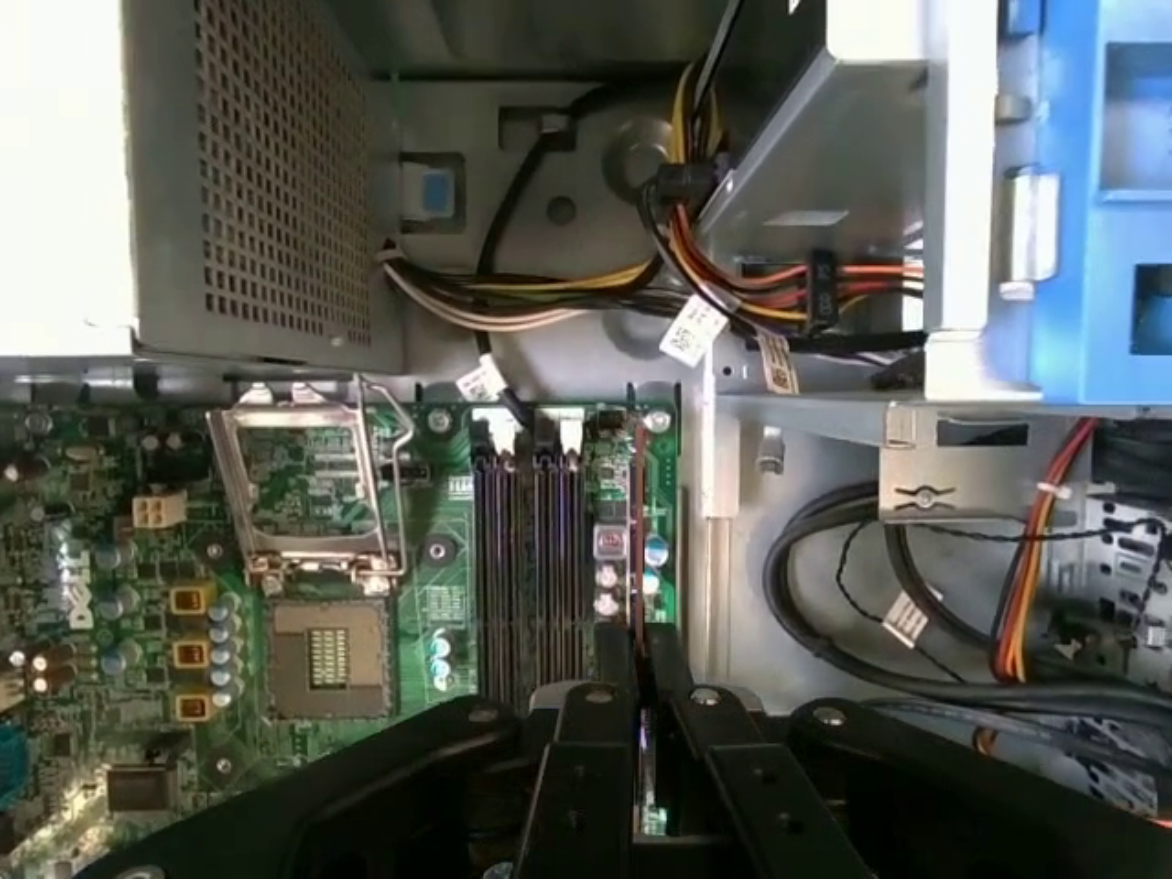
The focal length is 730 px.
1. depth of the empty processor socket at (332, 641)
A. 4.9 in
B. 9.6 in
B. 9.6 in
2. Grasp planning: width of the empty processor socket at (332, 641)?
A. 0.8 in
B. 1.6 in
B. 1.6 in
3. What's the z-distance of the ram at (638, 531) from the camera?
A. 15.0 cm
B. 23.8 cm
B. 23.8 cm
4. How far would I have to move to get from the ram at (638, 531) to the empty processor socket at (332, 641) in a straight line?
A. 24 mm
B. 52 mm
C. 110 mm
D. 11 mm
C. 110 mm
